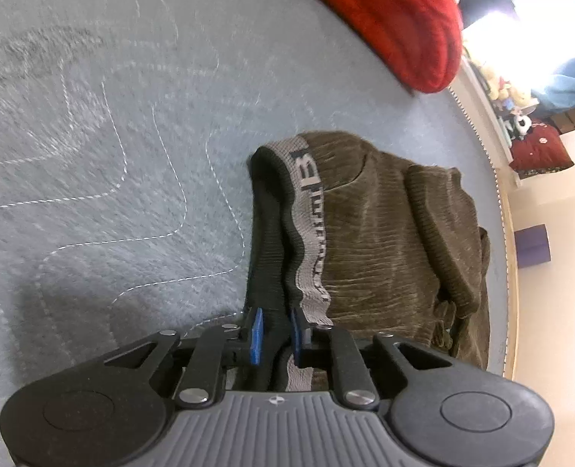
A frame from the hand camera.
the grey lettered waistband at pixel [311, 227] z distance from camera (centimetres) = 22.8
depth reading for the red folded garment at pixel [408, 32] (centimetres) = 43.6
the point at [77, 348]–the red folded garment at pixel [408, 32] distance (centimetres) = 68.6
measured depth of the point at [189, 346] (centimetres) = 8.6
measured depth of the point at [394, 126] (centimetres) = 45.0
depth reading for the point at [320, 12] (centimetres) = 42.0
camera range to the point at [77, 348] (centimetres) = 12.6
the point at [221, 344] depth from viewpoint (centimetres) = 8.7
